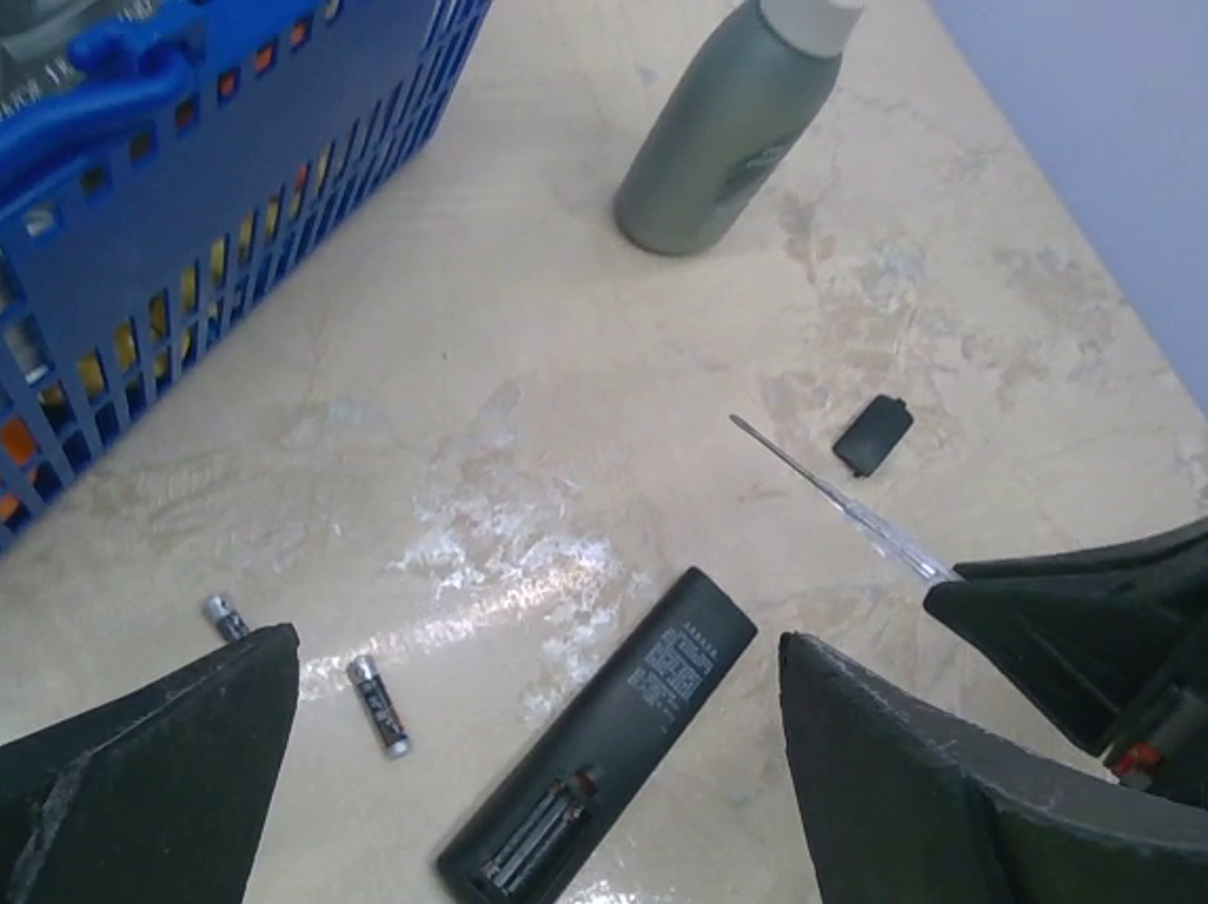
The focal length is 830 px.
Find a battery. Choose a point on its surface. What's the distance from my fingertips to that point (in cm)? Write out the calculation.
Where the fingertips would meet: at (535, 648), depth ≈ 14.8 cm
Battery: at (363, 673), depth ≈ 33.9 cm
Forward = object depth - fingertip depth = 33.9 - 14.8 = 19.1 cm
Right of the fingertips ≈ -8.1 cm
Down from the fingertips ≈ 4.2 cm
Total distance = √(forward² + right² + down²) = √(19.1² + (-8.1)² + 4.2²) = 21.2 cm
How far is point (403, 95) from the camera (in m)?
0.354
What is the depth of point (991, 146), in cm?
66.0
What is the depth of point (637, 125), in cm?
51.7
